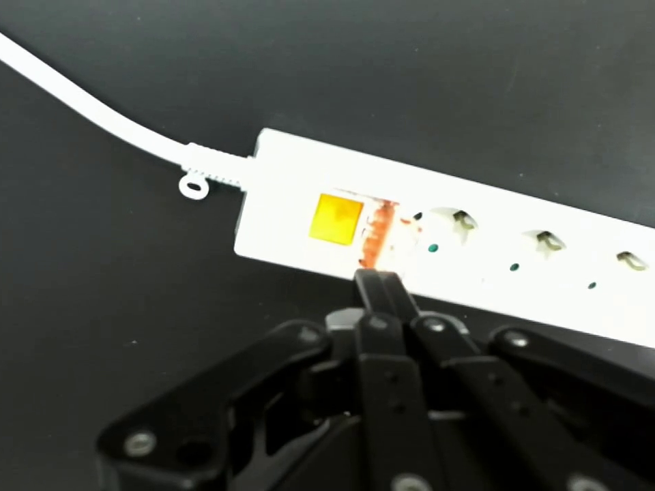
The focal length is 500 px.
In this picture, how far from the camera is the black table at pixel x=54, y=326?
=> It's roughly 265 millimetres from the lens.
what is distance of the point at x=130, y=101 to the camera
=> Close to 222 millimetres.
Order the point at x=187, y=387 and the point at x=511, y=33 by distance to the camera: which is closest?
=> Looks like the point at x=187, y=387.
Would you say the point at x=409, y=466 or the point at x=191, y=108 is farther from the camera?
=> The point at x=191, y=108 is the farther one.
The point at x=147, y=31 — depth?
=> Looks like 211 millimetres.
